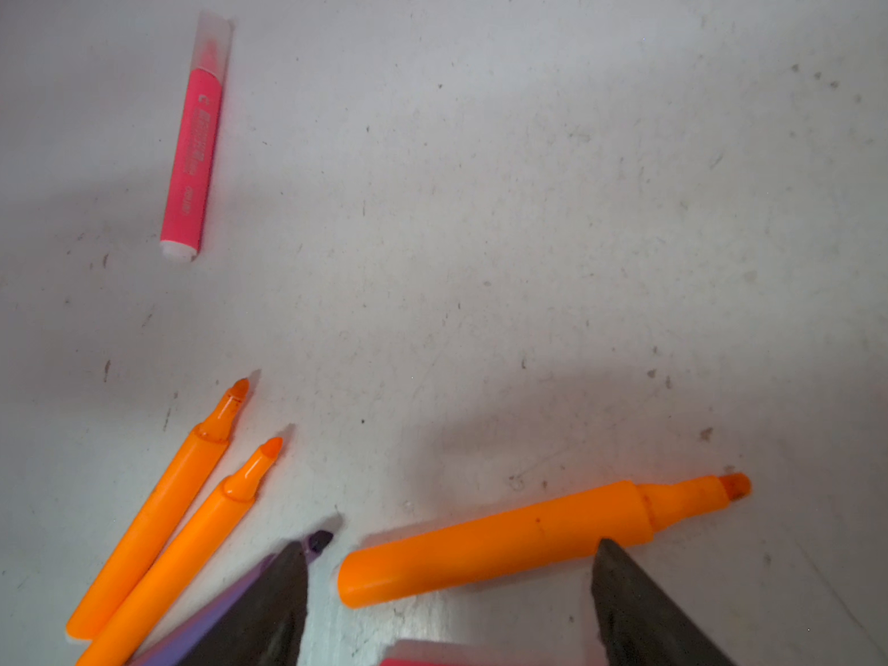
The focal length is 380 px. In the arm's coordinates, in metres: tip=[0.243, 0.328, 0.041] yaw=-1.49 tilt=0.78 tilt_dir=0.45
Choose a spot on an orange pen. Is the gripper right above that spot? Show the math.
Orange pen: pixel (520, 539)
Where the gripper would land: (472, 544)
Error right in the picture ≈ 0.014 m
Error up in the picture ≈ 0.003 m
Picture right, in the arm's axes = (cos(yaw), sin(yaw)) = (cos(-1.49), sin(-1.49)) = (0.081, -0.997)
Picture up, in the arm's axes = (-sin(yaw), cos(yaw)) = (0.997, 0.081)
Move = error right × picture right + error up × picture up = 0.014 × (0.081, -0.997) + 0.003 × (0.997, 0.081) = (0.004, -0.014) m
New position = tip + move = (0.243, 0.328) + (0.004, -0.014) = (0.247, 0.314) m
Distance to move = √(0.004² + (-0.014)²) = 0.015 m
Lined up (within 0.02 m)? 0.015 < 0.02, so yes
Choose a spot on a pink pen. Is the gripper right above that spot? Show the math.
Pink pen: pixel (181, 230)
Where the gripper would land: (472, 544)
Error right in the picture ≈ -0.148 m
Error up in the picture ≈ 0.124 m
Picture right, in the arm's axes = (cos(yaw), sin(yaw)) = (cos(-1.49), sin(-1.49)) = (0.081, -0.997)
Picture up, in the arm's axes = (-sin(yaw), cos(yaw)) = (0.997, 0.081)
Move = error right × picture right + error up × picture up = -0.148 × (0.081, -0.997) + 0.124 × (0.997, 0.081) = (0.112, 0.158) m
New position = tip + move = (0.243, 0.328) + (0.112, 0.158) = (0.355, 0.486) m
Distance to move = √(0.112² + 0.158²) = 0.194 m
Lined up (within 0.02 m)? 0.194 ≥ 0.02, so no
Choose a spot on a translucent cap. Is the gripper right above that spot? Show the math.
Translucent cap: pixel (215, 32)
Where the gripper would land: (472, 544)
Error right in the picture ≈ -0.151 m
Error up in the picture ≈ 0.244 m
Picture right, in the arm's axes = (cos(yaw), sin(yaw)) = (cos(-1.49), sin(-1.49)) = (0.081, -0.997)
Picture up, in the arm's axes = (-sin(yaw), cos(yaw)) = (0.997, 0.081)
Move = error right × picture right + error up × picture up = -0.151 × (0.081, -0.997) + 0.244 × (0.997, 0.081) = (0.231, 0.170) m
New position = tip + move = (0.243, 0.328) + (0.231, 0.170) = (0.474, 0.498) m
Distance to move = √(0.231² + 0.170²) = 0.287 m
Lined up (within 0.02 m)? 0.287 ≥ 0.02, so no
